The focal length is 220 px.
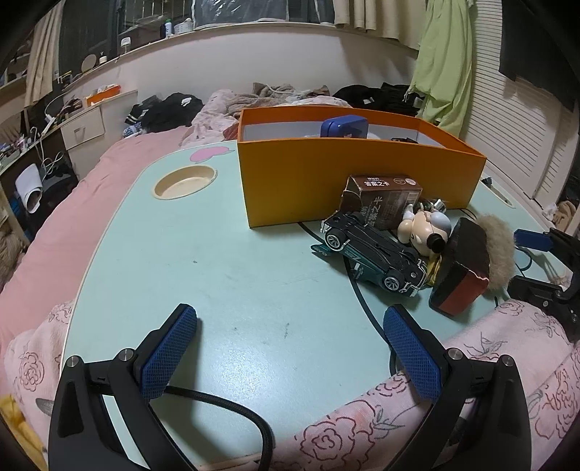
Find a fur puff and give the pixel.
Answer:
(499,253)

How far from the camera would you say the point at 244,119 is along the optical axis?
0.216 meters

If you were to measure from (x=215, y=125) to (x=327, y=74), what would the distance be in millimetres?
806

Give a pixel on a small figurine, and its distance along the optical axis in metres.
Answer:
[424, 228], 0.134 metres

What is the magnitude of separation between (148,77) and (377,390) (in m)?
1.646

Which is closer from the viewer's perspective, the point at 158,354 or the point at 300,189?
the point at 158,354

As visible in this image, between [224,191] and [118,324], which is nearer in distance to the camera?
[118,324]

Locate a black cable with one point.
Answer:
[225,406]

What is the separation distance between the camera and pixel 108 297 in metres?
0.122

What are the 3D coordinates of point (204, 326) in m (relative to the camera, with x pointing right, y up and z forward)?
(-0.047, -0.048, 0.114)

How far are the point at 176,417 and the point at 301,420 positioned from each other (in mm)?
60

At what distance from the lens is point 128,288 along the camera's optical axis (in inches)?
5.07

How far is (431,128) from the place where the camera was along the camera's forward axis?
221 millimetres

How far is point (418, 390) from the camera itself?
6.2 centimetres

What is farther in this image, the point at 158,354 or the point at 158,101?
the point at 158,101

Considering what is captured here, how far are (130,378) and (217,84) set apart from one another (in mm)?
1441

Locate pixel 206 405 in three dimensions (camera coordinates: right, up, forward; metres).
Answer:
(-0.039, -0.079, 0.081)

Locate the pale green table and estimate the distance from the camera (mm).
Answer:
(203, 261), 149 mm

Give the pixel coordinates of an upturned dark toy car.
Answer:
[373, 254]

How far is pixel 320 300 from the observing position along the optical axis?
127 millimetres

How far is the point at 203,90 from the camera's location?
41.32 inches

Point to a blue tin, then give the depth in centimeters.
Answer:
[343,127], 17.3 centimeters

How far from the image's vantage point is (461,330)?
102mm
